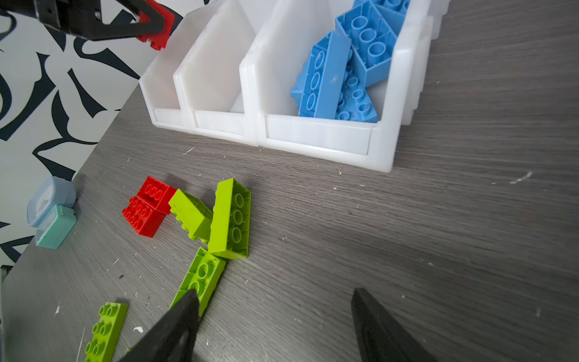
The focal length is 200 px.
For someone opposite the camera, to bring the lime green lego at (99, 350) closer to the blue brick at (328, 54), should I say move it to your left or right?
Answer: Left.
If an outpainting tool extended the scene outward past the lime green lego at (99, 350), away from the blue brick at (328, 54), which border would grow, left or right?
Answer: Left.
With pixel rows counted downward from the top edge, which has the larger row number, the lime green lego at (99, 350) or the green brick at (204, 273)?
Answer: The lime green lego.
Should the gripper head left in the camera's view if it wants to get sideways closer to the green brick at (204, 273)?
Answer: Yes.
